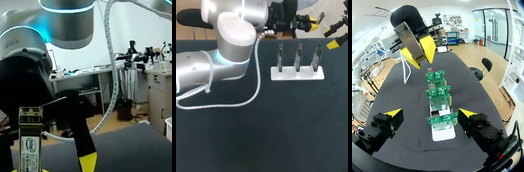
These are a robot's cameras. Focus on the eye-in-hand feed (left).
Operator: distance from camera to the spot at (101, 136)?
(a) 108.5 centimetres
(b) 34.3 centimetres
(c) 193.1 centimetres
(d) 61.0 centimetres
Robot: (d) 61.0 centimetres
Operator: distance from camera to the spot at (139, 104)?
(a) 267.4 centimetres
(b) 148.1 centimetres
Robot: (a) 267.4 centimetres
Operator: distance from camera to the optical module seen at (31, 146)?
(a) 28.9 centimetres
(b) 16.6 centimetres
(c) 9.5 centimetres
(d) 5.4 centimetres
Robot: (c) 9.5 centimetres
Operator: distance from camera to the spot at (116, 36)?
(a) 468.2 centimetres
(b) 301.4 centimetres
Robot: (b) 301.4 centimetres
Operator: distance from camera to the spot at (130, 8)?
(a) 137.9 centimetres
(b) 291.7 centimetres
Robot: (b) 291.7 centimetres
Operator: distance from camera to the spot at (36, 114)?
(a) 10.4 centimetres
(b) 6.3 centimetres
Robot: (a) 10.4 centimetres
